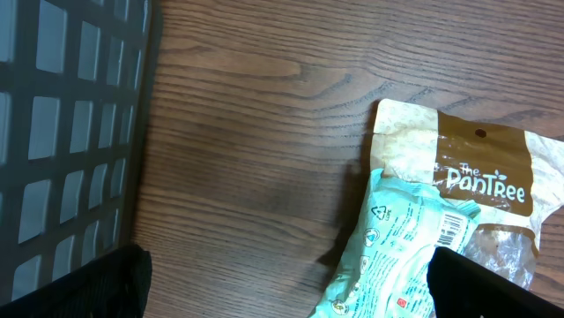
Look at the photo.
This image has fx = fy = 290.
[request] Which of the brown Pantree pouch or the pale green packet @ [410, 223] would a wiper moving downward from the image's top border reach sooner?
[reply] the brown Pantree pouch
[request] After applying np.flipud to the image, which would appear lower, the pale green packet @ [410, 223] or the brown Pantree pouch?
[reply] the brown Pantree pouch
